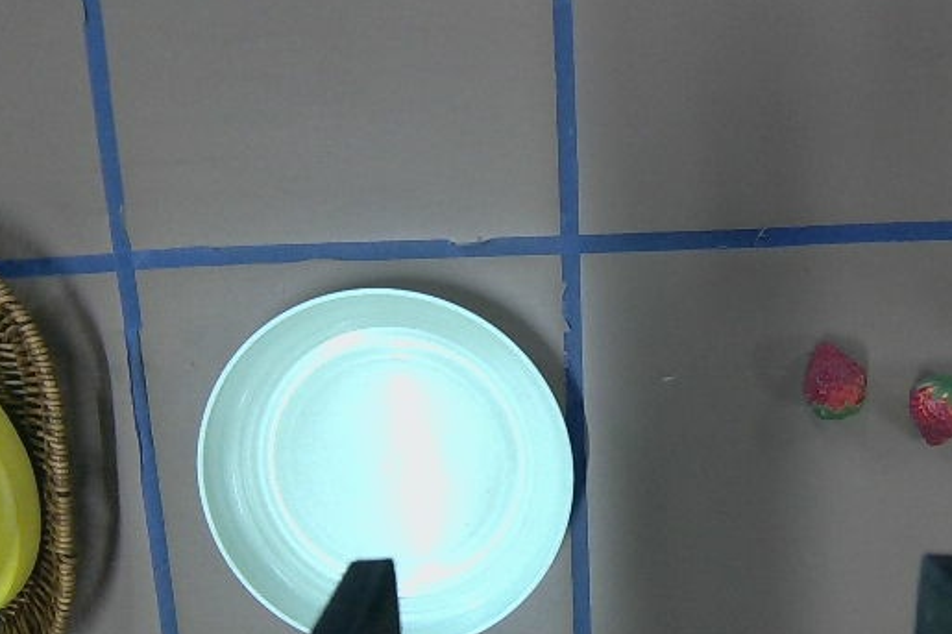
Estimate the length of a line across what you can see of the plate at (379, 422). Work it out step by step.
Physical size: about 19.7 cm
Opposite edges: (202, 430), (570, 504)
Size in pixels = sqrt((570 - 202)^2 + (504 - 430)^2) = 375 px
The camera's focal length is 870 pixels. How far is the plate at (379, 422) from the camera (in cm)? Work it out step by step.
Depth = focal length * physical size / size in pixels = 870 * 19.7 / 375 = 45.7 cm
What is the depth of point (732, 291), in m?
0.452
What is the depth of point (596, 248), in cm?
44.8
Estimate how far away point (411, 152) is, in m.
0.440
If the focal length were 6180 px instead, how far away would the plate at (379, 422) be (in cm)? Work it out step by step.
Depth = focal length * physical size / size in pixels = 6180 * 19.7 / 375 = 324.7 cm
